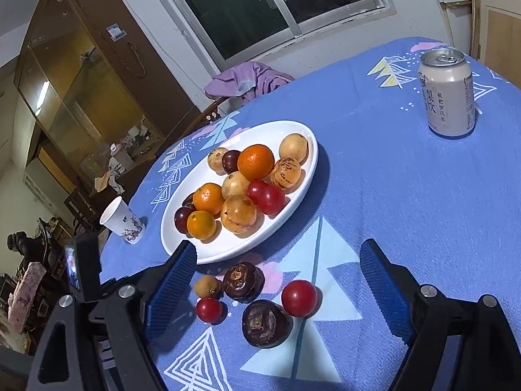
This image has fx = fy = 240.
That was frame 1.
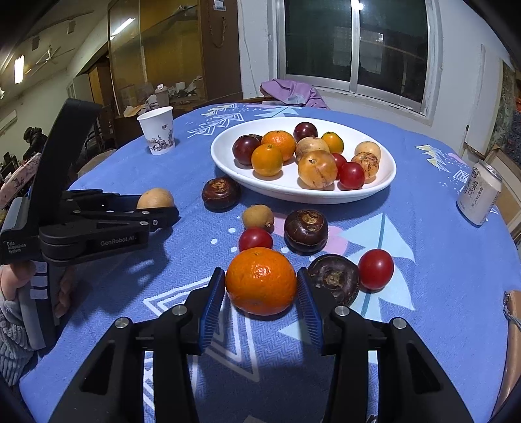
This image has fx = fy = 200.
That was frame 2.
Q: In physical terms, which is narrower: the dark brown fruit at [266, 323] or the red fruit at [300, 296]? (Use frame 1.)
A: The red fruit
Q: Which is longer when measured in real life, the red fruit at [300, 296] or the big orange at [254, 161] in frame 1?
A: The big orange
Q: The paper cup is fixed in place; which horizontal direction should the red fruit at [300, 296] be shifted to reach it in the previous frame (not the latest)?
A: Left
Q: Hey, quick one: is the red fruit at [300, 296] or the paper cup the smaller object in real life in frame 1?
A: The red fruit
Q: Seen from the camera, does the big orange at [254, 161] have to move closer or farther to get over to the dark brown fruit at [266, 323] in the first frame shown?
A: Closer
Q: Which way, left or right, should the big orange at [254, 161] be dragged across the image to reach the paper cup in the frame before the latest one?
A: Left
